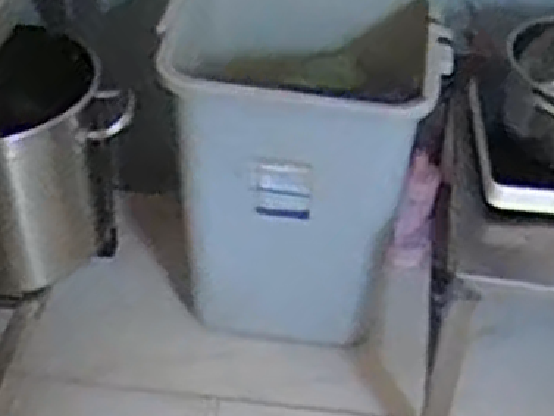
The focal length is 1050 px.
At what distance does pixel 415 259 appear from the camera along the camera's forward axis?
1.818m

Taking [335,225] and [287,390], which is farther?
[287,390]

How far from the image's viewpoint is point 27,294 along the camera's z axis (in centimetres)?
160.1

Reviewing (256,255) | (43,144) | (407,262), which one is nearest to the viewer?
(43,144)

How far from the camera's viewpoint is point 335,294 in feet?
5.280

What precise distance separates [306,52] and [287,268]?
35.5 cm

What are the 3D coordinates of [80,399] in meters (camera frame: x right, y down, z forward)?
(-0.290, 0.282, 1.566)

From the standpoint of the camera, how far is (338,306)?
162.0cm

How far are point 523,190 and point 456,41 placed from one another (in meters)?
0.281

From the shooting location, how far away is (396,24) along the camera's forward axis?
158.0 cm

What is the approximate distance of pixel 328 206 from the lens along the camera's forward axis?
152.4cm

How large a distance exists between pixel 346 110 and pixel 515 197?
264mm

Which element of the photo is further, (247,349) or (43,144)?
(247,349)

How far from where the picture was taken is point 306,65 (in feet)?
5.521

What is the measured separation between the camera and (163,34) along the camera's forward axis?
1518 mm

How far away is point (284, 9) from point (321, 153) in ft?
1.133

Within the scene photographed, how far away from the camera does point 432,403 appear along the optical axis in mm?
1561

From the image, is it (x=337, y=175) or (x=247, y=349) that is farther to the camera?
(x=247, y=349)

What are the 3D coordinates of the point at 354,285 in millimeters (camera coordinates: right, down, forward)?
(120, 120, 1608)

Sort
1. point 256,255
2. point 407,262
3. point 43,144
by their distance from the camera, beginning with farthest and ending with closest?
point 407,262, point 256,255, point 43,144

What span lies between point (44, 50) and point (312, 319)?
0.600 metres

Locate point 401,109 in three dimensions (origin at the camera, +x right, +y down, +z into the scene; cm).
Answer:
(17.3, -13.6, 143.9)

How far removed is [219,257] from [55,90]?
1.263 feet
